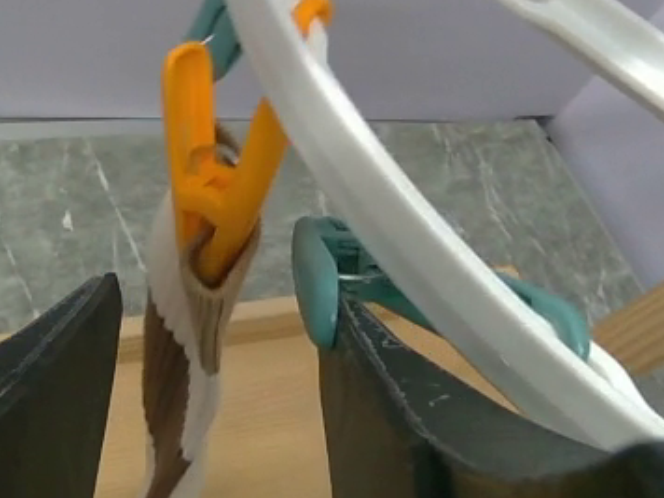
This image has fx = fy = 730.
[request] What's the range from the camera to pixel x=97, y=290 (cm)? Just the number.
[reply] 13.0
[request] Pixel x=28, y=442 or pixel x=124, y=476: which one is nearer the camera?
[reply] pixel x=28, y=442
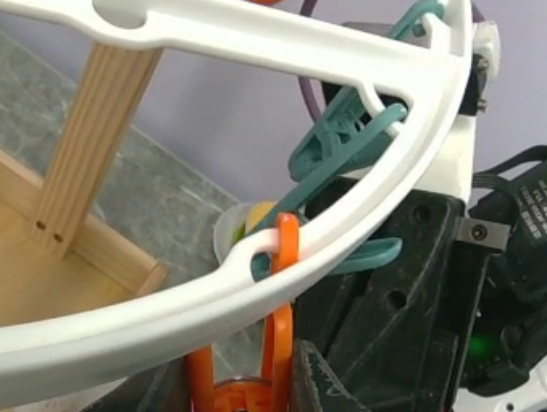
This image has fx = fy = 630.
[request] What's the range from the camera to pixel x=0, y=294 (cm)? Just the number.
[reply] 57.4
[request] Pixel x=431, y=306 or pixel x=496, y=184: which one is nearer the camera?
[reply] pixel x=431, y=306
